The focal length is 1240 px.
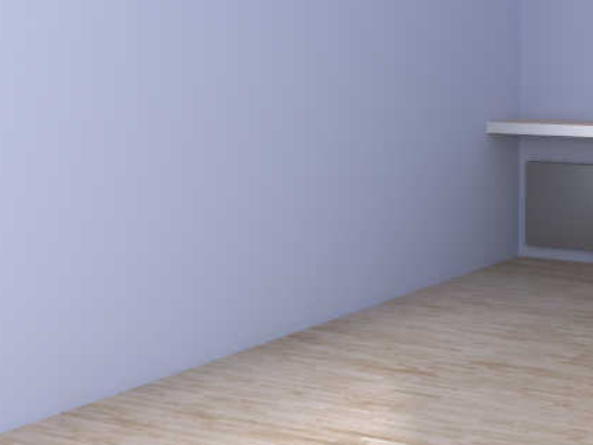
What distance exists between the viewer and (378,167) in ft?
19.9

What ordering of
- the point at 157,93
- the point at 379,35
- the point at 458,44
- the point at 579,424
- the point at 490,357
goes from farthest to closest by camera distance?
the point at 458,44
the point at 379,35
the point at 490,357
the point at 157,93
the point at 579,424

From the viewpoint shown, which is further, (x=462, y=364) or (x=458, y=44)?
(x=458, y=44)

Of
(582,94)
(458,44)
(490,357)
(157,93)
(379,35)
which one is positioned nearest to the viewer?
(157,93)

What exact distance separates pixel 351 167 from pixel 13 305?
82.3 inches

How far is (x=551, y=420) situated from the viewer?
4.21m

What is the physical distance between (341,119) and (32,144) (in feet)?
6.21

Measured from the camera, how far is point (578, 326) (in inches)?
220

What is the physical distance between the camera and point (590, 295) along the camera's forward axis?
628 centimetres

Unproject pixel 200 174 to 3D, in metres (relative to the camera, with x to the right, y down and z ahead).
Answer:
(-0.37, -0.19, 4.96)

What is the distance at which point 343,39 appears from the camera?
573 centimetres

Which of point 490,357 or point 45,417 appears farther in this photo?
point 490,357

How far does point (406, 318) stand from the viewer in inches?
230

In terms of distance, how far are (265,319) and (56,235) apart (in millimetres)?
1294

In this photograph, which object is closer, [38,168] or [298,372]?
[38,168]

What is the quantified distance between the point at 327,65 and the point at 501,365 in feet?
5.28

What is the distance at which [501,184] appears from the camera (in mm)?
7252

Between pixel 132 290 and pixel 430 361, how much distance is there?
4.01 feet

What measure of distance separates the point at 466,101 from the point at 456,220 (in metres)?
0.66

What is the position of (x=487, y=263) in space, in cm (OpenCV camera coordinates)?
(110, 24, 717)

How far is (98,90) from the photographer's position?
4453 millimetres

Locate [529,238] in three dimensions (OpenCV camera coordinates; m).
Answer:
(1.40, 0.10, 7.38)

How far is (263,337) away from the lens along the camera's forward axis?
539cm
